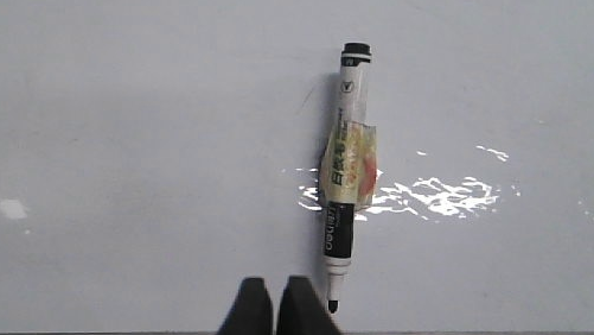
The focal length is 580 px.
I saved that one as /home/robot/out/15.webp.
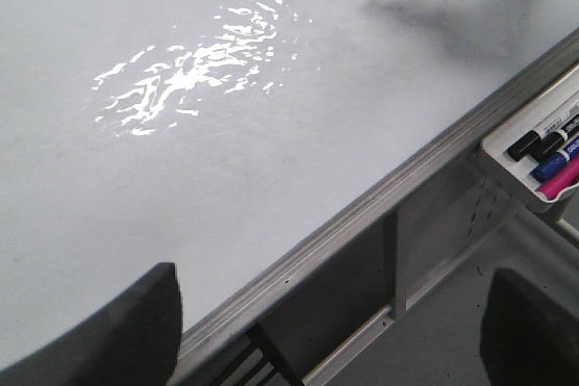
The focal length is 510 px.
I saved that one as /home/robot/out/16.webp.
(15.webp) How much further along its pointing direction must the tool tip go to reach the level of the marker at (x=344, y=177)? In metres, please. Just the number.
0.167
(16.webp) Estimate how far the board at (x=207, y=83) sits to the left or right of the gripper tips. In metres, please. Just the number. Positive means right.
-0.060
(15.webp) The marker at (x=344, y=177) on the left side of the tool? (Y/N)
N
